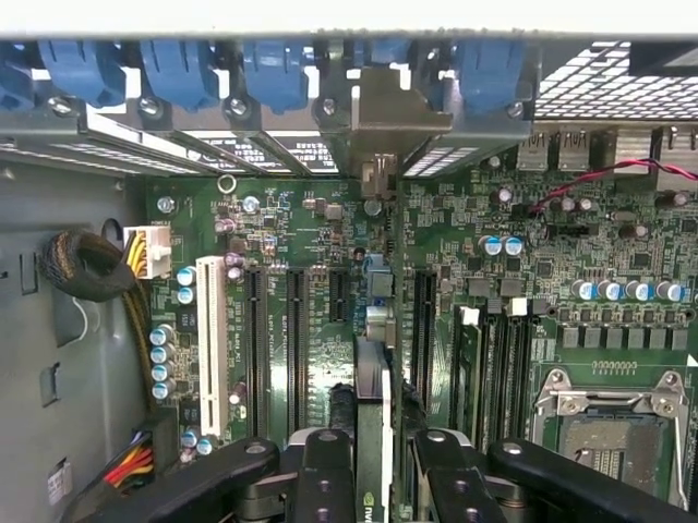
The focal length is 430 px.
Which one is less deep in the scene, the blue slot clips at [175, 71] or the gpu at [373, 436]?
The blue slot clips
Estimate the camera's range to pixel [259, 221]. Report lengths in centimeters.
Around 20.7 centimeters
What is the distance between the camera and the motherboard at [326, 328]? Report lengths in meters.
Around 0.212 meters
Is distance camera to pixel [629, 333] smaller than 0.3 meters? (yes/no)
Yes
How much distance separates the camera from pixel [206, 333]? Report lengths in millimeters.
Around 204 millimeters
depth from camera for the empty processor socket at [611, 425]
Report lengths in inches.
Around 8.3 inches
